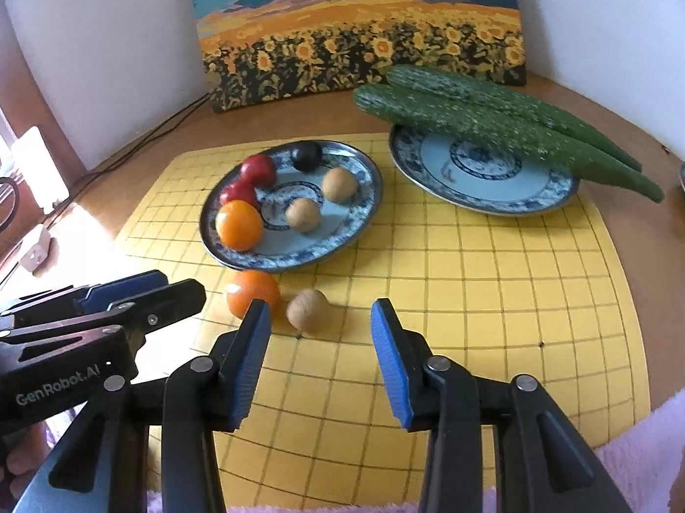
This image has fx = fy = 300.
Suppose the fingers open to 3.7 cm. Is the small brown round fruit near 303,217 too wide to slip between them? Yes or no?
No
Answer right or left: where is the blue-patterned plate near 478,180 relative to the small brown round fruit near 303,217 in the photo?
Right
